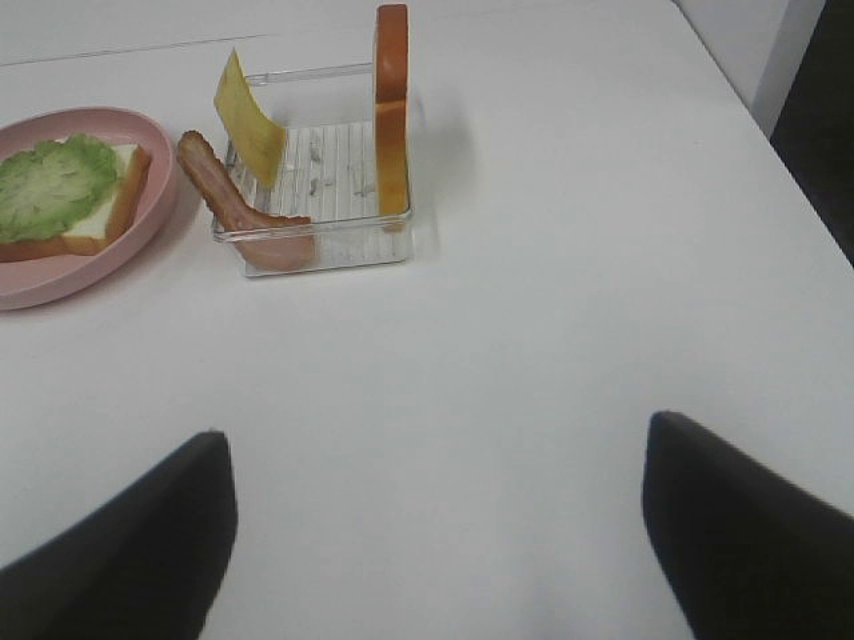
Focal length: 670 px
Operator: what's the side-to-side gap from the fingers to the bacon strip at (276, 254)
Use centimeters. Use signs: + is right.
Robot: -10.0
Operator: Robot, how far forward along the gripper's pointing direction is the bacon strip at (276, 254) from your fingertips, in centimeters?
Robot: 34.1
